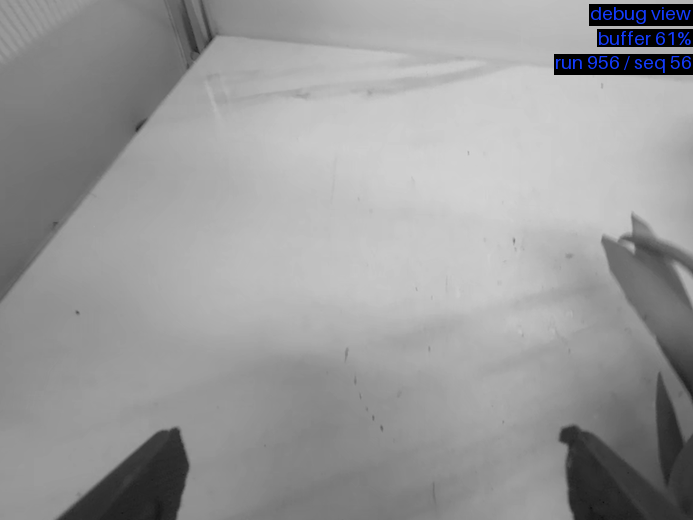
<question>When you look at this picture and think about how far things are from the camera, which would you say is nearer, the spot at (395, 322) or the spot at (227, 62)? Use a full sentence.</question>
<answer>Comparing the spot at (395, 322) and the spot at (227, 62), the smaller distance from the camera belongs to the spot at (395, 322).</answer>
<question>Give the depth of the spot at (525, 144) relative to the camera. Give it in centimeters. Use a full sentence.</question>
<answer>Measured from the camera, the spot at (525, 144) is 30.7 centimetres away.</answer>
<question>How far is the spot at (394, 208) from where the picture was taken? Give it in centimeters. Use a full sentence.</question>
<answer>Measured from the camera, the spot at (394, 208) is 27.6 centimetres away.</answer>
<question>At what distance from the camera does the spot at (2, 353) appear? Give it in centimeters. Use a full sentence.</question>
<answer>In this image, the depth of the spot at (2, 353) is roughly 23.4 centimetres.</answer>
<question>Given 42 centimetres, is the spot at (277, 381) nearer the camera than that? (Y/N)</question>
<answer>Y</answer>
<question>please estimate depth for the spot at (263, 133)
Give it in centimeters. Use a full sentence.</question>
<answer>In this image, the depth of the spot at (263, 133) is roughly 33.1 centimetres.</answer>
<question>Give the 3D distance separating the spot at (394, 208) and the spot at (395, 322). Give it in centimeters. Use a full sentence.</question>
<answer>A string stretched from the spot at (394, 208) to the spot at (395, 322) would measure 8.2 centimetres.</answer>
